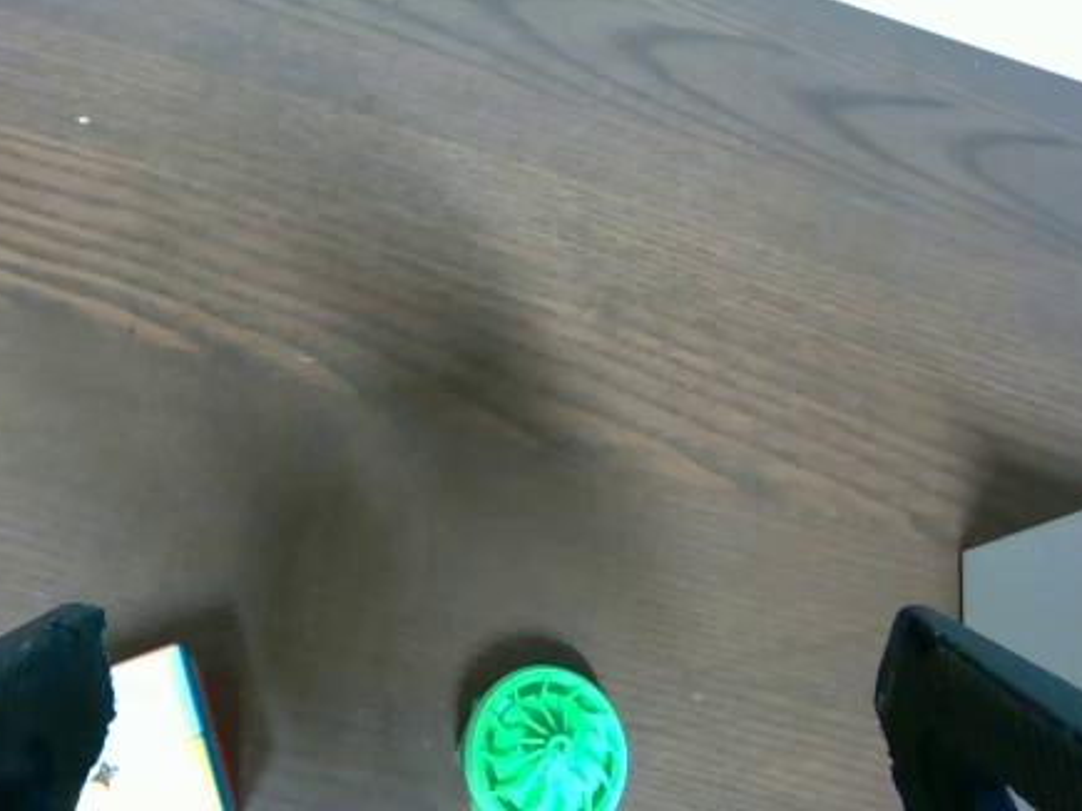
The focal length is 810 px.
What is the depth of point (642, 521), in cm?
32.0
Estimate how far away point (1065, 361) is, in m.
0.409
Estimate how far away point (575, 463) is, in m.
0.326
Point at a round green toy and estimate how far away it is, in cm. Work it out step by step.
Pixel: (545, 740)
Edges: (463, 738), (623, 738)
Apparent span = 623 − 463 = 160 px
Real span ≈ 5.1 cm
Distance from the camera = focal length × real span ÷ apparent span = 810 × 5.1 ÷ 160 = 25.8 cm
